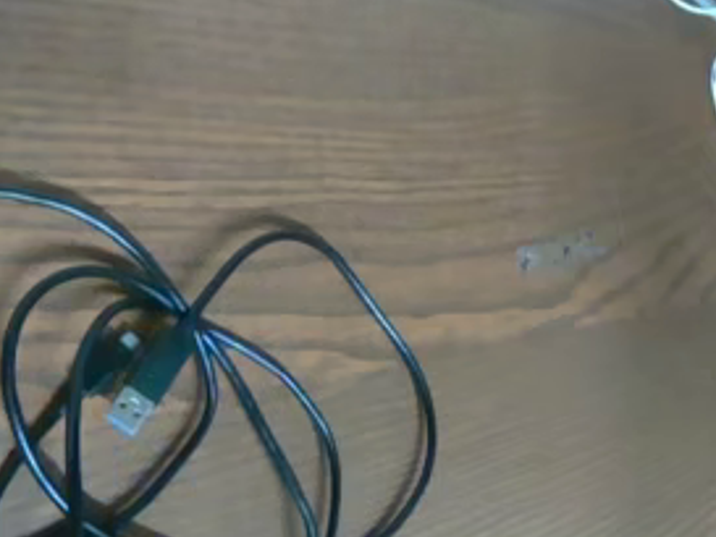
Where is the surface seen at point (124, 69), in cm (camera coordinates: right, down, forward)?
(-9.2, -7.9, 33.4)

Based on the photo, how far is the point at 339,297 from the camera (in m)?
0.389

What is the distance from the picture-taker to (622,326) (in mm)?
525

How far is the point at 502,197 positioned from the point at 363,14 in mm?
127

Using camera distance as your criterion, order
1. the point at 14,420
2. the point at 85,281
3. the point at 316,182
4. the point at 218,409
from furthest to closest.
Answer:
the point at 316,182, the point at 218,409, the point at 85,281, the point at 14,420

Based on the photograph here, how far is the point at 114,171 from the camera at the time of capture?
32.7 centimetres

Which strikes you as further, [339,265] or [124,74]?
[339,265]

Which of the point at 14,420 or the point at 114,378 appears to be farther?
the point at 114,378

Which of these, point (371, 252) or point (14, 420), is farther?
point (371, 252)

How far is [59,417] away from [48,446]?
0.033 ft

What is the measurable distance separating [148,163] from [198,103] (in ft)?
0.120

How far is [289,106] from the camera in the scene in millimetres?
384

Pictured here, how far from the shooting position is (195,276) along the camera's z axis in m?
0.344

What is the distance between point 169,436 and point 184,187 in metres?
0.098

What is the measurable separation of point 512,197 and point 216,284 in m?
0.199

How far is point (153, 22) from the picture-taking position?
345 mm

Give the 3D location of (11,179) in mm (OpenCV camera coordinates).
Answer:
(-123, -32, 302)

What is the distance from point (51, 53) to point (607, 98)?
1.191 ft

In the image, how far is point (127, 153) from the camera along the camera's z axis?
33.1 cm

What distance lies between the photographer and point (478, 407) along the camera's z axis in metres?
0.437

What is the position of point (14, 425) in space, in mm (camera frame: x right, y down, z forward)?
(-115, 52, 290)

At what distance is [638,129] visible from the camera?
569 mm

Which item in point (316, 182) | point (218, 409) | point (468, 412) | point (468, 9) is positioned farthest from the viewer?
point (468, 9)
